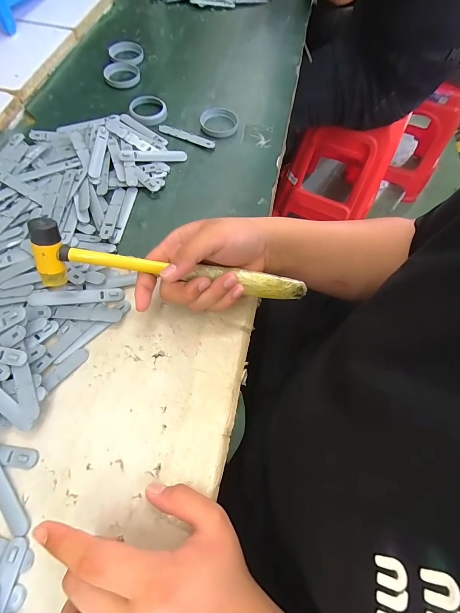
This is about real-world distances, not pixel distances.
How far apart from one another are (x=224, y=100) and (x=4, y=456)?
0.57 meters

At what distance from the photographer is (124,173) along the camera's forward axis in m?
0.40

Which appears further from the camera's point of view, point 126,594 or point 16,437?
point 16,437

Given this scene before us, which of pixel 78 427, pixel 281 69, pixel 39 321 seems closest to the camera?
pixel 78 427

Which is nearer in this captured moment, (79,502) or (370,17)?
(79,502)

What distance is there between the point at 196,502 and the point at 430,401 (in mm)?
193

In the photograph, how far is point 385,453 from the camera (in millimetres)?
198

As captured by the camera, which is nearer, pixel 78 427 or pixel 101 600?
pixel 101 600

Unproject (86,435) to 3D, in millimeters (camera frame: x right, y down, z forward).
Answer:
(-135, 121, 277)

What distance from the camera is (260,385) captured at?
44.8 centimetres

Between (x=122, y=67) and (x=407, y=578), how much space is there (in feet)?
2.39

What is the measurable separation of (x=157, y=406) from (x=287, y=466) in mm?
139

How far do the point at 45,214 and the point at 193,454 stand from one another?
0.33 m

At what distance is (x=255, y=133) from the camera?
46.9 cm

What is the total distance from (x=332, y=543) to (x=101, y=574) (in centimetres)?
15.1

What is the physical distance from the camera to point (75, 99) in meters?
0.48

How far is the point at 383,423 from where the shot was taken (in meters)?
0.21

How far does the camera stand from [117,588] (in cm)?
18.7

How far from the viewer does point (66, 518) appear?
0.25m

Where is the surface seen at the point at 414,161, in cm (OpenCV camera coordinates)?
(93.3, -73.4, 149.3)

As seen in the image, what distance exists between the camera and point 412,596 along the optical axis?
0.512 ft

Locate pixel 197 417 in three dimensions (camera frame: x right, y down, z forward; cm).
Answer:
(-3.1, 10.8, 28.8)

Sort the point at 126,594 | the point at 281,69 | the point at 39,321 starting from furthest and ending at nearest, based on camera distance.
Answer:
the point at 281,69 > the point at 39,321 > the point at 126,594
